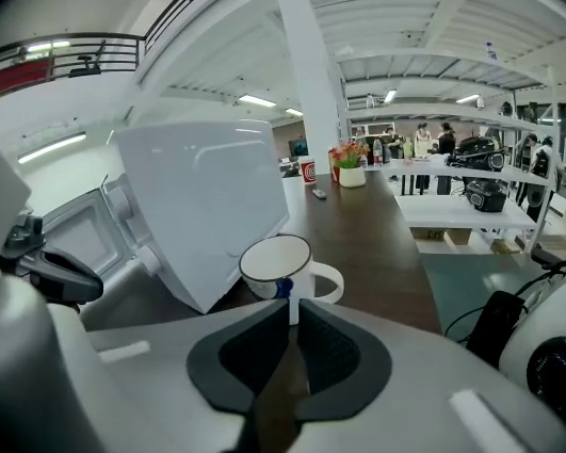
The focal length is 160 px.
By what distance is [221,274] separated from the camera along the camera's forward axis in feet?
0.707

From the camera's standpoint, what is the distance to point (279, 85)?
2.942 meters

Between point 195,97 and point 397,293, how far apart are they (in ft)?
12.255

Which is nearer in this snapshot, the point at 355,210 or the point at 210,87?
the point at 355,210

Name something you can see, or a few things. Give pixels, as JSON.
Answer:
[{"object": "cup", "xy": [275, 268]}]

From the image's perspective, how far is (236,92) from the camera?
2.888 metres

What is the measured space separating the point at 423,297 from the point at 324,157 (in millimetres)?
1041

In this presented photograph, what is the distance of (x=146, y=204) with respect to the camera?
13.0cm

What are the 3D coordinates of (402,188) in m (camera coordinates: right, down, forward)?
(2.446, -0.802, 2.769)

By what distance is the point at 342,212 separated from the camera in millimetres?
420

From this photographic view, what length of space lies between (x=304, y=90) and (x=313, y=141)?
1.148 ft

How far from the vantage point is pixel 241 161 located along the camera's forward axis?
9.65 inches

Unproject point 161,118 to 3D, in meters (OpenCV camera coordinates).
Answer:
(-2.888, -2.493, 2.901)

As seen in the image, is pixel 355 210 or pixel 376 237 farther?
pixel 355 210

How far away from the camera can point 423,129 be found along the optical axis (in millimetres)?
2239

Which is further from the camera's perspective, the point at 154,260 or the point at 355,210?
the point at 355,210

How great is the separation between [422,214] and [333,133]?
96.0 cm

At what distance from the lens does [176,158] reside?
0.499 feet
